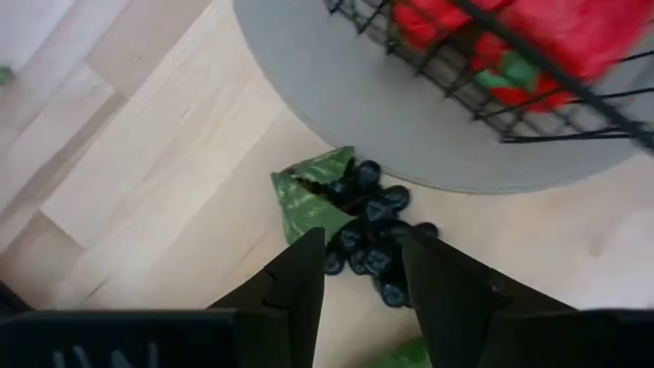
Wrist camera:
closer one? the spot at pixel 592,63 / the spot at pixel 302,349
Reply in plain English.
It's the spot at pixel 302,349.
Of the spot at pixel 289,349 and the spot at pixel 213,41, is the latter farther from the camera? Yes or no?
yes
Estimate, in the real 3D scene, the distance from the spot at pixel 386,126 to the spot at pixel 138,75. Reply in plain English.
Around 0.189 m.
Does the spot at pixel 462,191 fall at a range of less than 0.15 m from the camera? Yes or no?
no
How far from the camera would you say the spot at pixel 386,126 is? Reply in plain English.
The spot at pixel 386,126 sits about 0.241 m away.
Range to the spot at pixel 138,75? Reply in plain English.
Depth: 0.245 m.
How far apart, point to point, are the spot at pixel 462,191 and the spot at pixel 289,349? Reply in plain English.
Just about 0.209 m.
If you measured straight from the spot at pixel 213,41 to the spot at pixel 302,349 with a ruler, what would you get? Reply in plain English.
It comes to 0.237 m.
